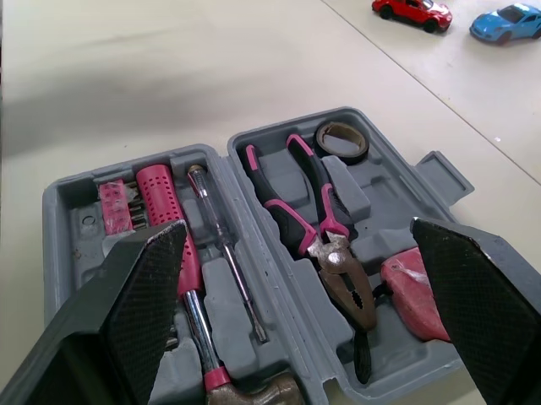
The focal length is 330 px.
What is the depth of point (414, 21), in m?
0.41
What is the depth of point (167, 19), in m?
0.40
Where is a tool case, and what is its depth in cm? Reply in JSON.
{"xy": [384, 191], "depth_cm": 24.1}
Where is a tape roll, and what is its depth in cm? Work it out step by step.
Location: (339, 139)
Edge pixels: (315, 135), (368, 150)
Span in the image = √((368 − 315)² + (150 − 135)²) = 55 px
Physical span ≈ 4.5 cm
Depth = focal length × physical span / span in the image = 330 × 4.5 / 55 = 27.0 cm
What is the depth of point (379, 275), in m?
0.20
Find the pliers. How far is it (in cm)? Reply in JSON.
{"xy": [344, 278], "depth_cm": 19.5}
